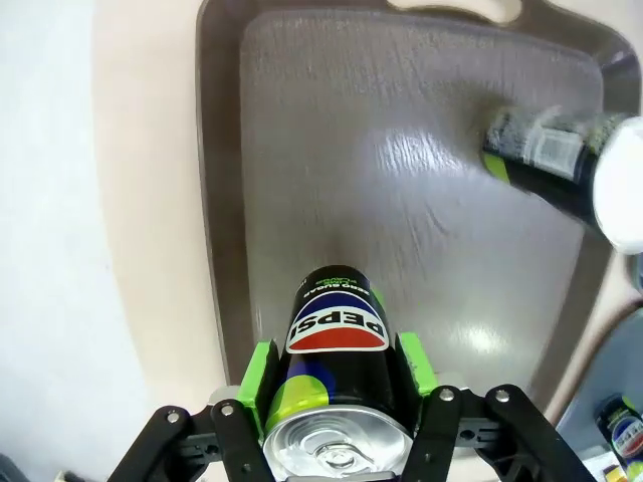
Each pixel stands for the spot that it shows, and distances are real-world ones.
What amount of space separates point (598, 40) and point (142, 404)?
1.625 feet

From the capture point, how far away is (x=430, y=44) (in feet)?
0.604

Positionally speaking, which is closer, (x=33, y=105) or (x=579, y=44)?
(x=579, y=44)

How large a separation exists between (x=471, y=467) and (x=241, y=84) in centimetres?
44.8

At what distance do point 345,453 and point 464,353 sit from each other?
19.9cm

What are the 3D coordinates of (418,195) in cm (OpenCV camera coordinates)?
(6.1, -3.2, 22.1)

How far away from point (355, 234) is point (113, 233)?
0.175 meters

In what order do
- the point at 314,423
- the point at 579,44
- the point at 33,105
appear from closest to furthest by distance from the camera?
1. the point at 314,423
2. the point at 579,44
3. the point at 33,105

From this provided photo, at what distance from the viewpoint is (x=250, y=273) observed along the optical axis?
0.246 meters

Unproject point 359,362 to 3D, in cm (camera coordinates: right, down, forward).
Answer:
(1.3, 4.1, 12.5)

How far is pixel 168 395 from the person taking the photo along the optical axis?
0.303 metres

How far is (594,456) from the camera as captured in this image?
0.358m

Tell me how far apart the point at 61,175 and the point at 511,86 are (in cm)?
31.9

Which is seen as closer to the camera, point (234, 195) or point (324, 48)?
point (324, 48)

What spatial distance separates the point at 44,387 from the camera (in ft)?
1.089

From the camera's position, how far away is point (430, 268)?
0.241 m

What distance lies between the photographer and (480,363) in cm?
27.5

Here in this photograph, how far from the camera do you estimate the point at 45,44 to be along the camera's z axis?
0.181 metres

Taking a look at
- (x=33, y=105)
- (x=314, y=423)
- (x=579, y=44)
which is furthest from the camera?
(x=33, y=105)

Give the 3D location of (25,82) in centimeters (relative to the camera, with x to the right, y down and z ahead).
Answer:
(-22.8, -12.6, 19.1)

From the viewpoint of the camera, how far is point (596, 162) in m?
0.098

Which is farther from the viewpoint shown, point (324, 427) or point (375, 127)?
point (375, 127)

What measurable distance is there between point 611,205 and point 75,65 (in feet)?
1.012
